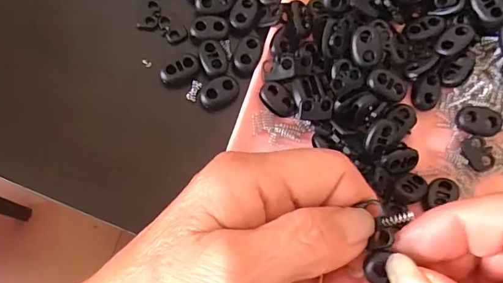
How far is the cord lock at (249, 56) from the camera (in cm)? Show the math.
Edge pixels: (256, 36), (239, 73)
True span ≈ 2.2 cm
Apparent span = √((256 - 239)² + (73 - 36)²) = 41 px
Focal length ≈ 420 px
Depth = focal length · true span / apparent span = 420 · 2.2 / 41 = 22.5 cm
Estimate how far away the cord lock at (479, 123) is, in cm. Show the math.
Edge pixels: (455, 116), (502, 125)
True span ≈ 2.5 cm
Apparent span = √((502 - 455)² + (125 - 116)²) = 48 px
Depth = focal length · true span / apparent span = 420 · 2.5 / 48 = 21.9 cm
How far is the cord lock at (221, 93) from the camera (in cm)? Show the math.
Edge pixels: (202, 106), (236, 80)
True span ≈ 2.3 cm
Apparent span = √((236 - 202)² + (106 - 80)²) = 43 px
Depth = focal length · true span / apparent span = 420 · 2.3 / 43 = 22.5 cm
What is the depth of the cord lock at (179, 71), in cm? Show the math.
Edge pixels: (161, 80), (198, 59)
True span ≈ 2.3 cm
Apparent span = √((198 - 161)² + (80 - 59)²) = 43 px
Depth = focal length · true span / apparent span = 420 · 2.3 / 43 = 22.5 cm
